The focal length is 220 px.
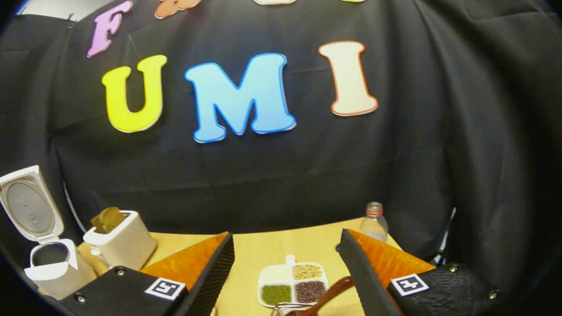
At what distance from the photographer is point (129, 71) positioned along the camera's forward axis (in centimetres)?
59.0

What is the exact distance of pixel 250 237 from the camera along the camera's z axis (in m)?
0.625

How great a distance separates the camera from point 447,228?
60.9cm

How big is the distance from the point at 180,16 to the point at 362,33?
703mm

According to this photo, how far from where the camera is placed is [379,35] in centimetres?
60.6

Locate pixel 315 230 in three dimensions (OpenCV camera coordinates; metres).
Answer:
(0.106, 0.256, 0.614)

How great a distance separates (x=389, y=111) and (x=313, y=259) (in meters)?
0.589

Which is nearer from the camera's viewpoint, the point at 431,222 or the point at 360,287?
the point at 360,287

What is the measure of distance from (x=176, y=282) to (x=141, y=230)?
1.954ft

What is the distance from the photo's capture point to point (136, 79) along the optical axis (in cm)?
60.3

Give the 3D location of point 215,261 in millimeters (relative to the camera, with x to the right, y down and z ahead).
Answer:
(-37, 67, 104)

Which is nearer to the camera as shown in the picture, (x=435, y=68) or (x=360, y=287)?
(x=360, y=287)

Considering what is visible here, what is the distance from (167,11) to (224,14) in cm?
27.0

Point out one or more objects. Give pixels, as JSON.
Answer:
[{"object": "wooden spoon", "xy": [313, 312]}, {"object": "water bottle", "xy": [373, 221]}, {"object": "rice cooker", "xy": [51, 266]}]

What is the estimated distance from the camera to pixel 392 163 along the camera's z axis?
2.282ft

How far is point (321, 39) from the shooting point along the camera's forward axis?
621 millimetres

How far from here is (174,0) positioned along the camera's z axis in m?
0.550
